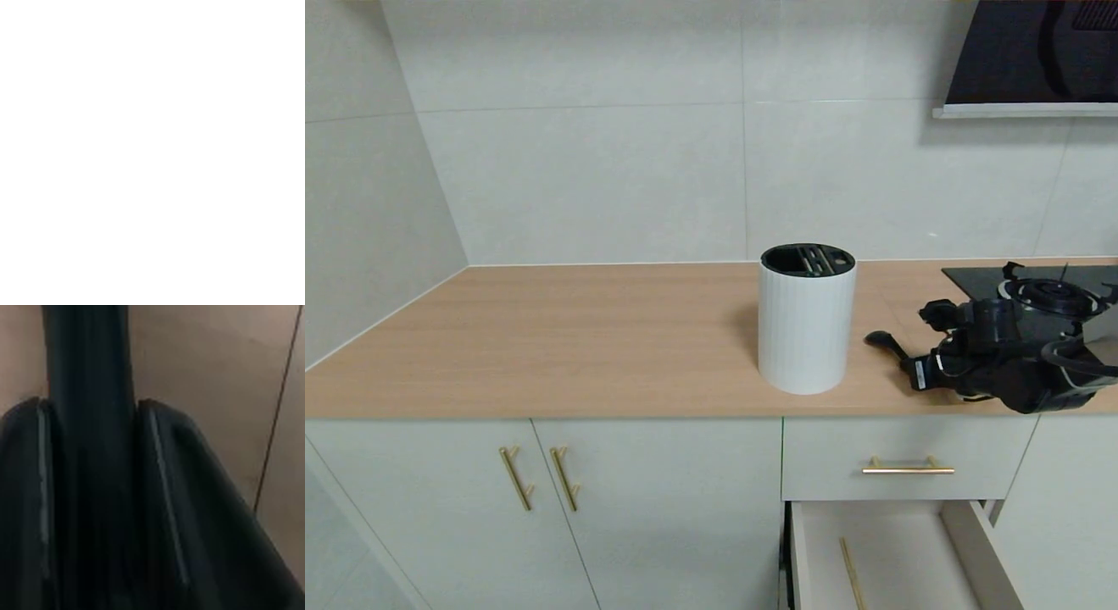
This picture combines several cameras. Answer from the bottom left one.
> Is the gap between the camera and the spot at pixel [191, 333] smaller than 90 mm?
no
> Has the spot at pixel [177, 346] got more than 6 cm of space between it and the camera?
yes
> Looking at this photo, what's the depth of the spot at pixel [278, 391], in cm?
13.8
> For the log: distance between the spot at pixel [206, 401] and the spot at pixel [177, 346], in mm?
14
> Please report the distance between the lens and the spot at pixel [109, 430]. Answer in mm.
113
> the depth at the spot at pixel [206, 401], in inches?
5.4
